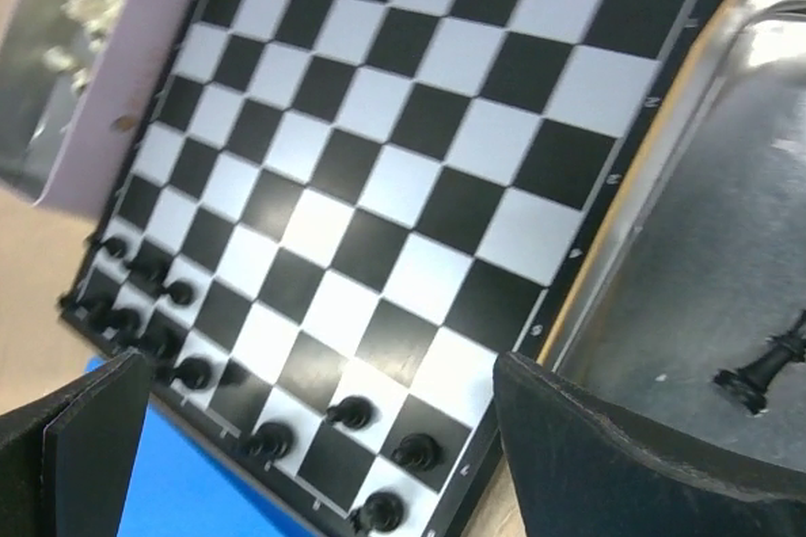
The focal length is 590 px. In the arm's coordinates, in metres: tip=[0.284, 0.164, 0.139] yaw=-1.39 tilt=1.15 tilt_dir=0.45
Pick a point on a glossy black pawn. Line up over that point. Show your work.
Glossy black pawn: pixel (380, 513)
Spot straight below the gripper: (463, 383)
Offset right in the picture ≈ -0.035 m
Offset up in the picture ≈ -0.054 m
Picture right, in the arm's axes = (cos(yaw), sin(yaw)) = (cos(-1.39), sin(-1.39)) = (0.180, -0.984)
Picture up, in the arm's axes = (-sin(yaw), cos(yaw)) = (0.984, 0.180)
Move = offset right × picture right + offset up × picture up = -0.035 × (0.180, -0.984) + (-0.054) × (0.984, 0.180) = (-0.059, 0.025) m
New position = tip + move = (0.284, 0.164) + (-0.059, 0.025) = (0.225, 0.189) m
Distance to move = √((-0.059)² + 0.025²) = 0.064 m
Already lined up (within 0.02 m)? 0.064 ≥ 0.02, so no
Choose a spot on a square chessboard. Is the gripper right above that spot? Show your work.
Square chessboard: pixel (396, 125)
Spot straight below the gripper: (463, 383)
Offset right in the picture ≈ -0.025 m
Offset up in the picture ≈ 0.118 m
Picture right, in the arm's axes = (cos(yaw), sin(yaw)) = (cos(-1.39), sin(-1.39)) = (0.180, -0.984)
Picture up, in the arm's axes = (-sin(yaw), cos(yaw)) = (0.984, 0.180)
Move = offset right × picture right + offset up × picture up = -0.025 × (0.180, -0.984) + 0.118 × (0.984, 0.180) = (0.112, 0.046) m
New position = tip + move = (0.284, 0.164) + (0.112, 0.046) = (0.396, 0.210) m
Distance to move = √(0.112² + 0.046²) = 0.121 m
Lined up (within 0.02 m)? 0.121 ≥ 0.02, so no
